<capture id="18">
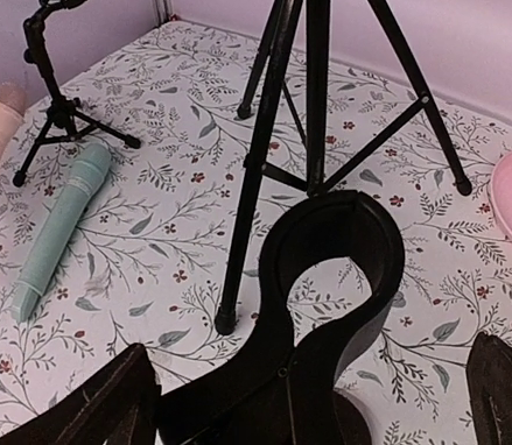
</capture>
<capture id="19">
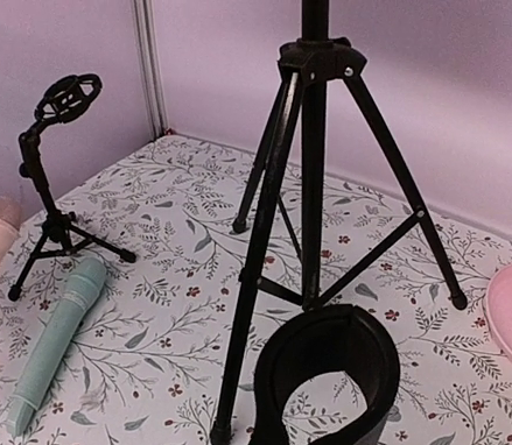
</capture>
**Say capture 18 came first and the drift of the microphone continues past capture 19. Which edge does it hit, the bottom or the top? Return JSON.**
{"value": "the bottom"}

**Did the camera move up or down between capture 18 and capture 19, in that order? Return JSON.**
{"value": "up"}

